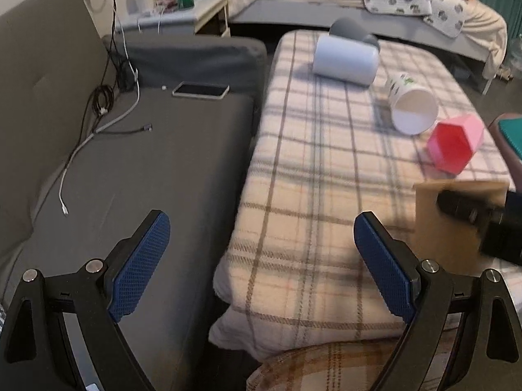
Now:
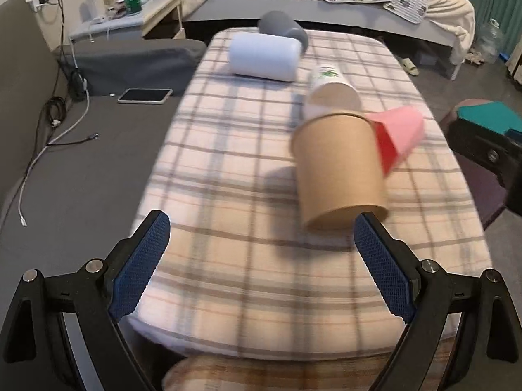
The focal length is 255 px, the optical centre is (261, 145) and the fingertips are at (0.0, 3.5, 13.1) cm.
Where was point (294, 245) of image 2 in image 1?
[395, 229]
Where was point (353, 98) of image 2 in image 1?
[432, 104]
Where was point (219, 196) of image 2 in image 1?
[325, 185]
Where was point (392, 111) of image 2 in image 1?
[459, 118]
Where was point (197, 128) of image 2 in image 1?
[291, 121]
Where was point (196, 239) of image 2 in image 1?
[307, 224]
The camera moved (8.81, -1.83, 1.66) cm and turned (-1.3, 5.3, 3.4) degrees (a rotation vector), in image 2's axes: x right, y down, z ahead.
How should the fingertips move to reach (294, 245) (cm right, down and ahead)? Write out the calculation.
Same point in image 1: (395, 229)
Lens distortion: too large to triangulate
Depth by eye ≈ 21.6 cm
Right of the camera ≈ 3.0 cm
Down from the camera ≈ 9.0 cm
Offset = (right, down, depth) - fingertips = (3.0, 9.0, 21.6) - (0.0, 3.5, 13.1) = (3.0, 5.5, 8.5) cm
Between the fingers? no
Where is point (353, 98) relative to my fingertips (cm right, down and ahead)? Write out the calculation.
Same point in image 1: (432, 104)
Lens distortion: too large to triangulate
Depth by eye ≈ 28.0 cm
Right of the camera ≈ 10.8 cm
Down from the camera ≈ -5.4 cm
Offset = (right, down, depth) - fingertips = (10.8, -5.4, 28.0) - (0.0, 3.5, 13.1) = (10.8, -8.9, 14.9) cm
Between the fingers? no
